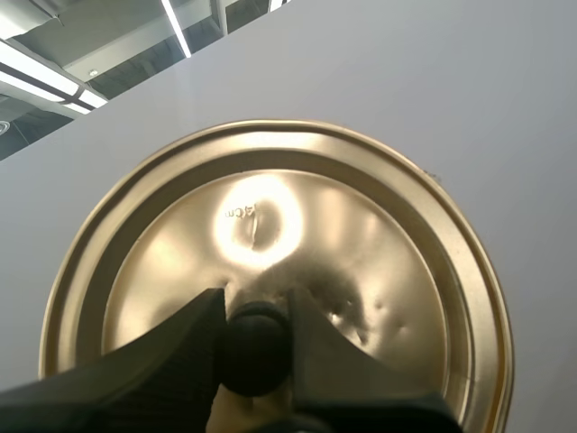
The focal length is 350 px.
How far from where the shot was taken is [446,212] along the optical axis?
0.130 meters

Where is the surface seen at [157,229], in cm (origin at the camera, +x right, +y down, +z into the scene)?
(-5.8, 0.6, 14.8)

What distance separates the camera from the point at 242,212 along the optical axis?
0.142 meters

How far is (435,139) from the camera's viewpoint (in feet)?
1.271

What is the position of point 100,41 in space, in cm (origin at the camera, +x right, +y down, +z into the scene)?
(-76.0, -67.9, 135.6)

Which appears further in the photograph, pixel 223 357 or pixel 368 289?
pixel 368 289

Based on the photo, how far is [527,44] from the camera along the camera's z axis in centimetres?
41.6

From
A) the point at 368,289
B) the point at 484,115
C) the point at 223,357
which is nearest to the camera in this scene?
the point at 223,357

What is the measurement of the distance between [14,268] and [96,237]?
0.336 meters

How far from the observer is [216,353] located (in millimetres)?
113

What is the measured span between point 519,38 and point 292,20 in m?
0.280

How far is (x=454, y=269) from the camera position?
5.03 inches

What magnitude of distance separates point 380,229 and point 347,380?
0.081 metres

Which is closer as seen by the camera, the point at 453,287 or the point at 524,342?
the point at 453,287

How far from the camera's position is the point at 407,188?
133 mm

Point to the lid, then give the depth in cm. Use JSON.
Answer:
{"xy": [271, 207], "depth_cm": 14.1}

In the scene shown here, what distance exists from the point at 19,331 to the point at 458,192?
488 mm

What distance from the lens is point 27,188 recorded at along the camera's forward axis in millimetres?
407
